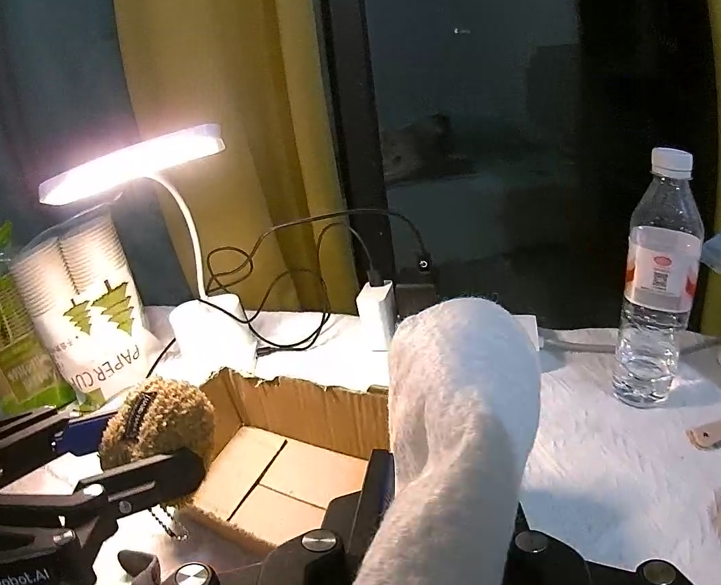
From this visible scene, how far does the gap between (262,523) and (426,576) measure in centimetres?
27.2

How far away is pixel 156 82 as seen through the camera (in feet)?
1.58

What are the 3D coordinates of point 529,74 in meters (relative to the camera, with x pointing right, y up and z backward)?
(0.300, 0.428, -0.677)

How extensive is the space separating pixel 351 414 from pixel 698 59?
0.94 meters

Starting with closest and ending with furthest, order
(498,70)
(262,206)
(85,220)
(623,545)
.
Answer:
1. (623,545)
2. (85,220)
3. (262,206)
4. (498,70)

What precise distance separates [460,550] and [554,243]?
821 mm

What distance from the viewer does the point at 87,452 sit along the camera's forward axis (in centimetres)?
17.0

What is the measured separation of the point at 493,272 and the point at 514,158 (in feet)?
0.78

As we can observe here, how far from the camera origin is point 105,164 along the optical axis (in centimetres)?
25.8

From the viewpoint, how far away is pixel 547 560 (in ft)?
0.20

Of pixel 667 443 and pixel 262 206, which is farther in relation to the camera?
pixel 262 206

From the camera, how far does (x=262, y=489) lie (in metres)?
0.31

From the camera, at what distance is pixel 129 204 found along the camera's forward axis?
24.15 inches

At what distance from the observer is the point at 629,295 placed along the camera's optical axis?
285 millimetres

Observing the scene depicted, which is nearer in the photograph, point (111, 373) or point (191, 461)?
point (191, 461)

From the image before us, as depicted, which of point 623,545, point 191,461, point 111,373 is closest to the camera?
point 191,461

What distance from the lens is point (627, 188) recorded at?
0.72 meters

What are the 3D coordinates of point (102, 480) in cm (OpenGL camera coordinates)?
(-9.8, -6.4, -12.3)

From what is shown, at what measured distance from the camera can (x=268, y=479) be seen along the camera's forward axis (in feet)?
1.05

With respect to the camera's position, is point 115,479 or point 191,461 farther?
point 191,461

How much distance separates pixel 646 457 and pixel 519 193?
1.968 feet

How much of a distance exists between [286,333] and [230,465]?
0.693 feet

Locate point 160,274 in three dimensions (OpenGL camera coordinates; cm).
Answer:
(-34.7, 4.1, -67.3)
